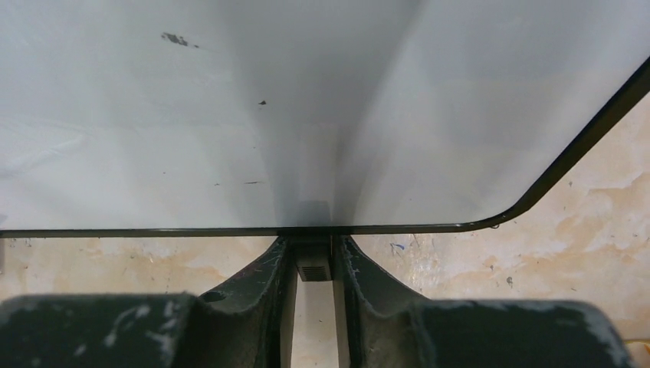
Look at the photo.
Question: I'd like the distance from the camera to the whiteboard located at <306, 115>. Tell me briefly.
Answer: Depth: 8.0 cm.

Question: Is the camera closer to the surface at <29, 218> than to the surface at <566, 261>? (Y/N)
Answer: Y

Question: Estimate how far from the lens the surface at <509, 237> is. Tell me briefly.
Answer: 15.2 cm or so.

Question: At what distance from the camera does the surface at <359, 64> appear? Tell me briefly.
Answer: Around 6.8 cm.

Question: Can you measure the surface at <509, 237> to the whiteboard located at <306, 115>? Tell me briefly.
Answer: My estimate is 12.2 cm.

